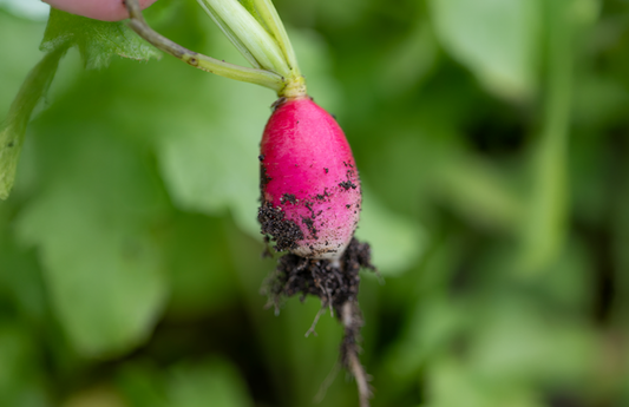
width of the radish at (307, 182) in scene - 21 millimetres
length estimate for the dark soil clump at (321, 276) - 25 millimetres
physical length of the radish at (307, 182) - 34 millimetres
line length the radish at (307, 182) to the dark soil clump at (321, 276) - 24 millimetres
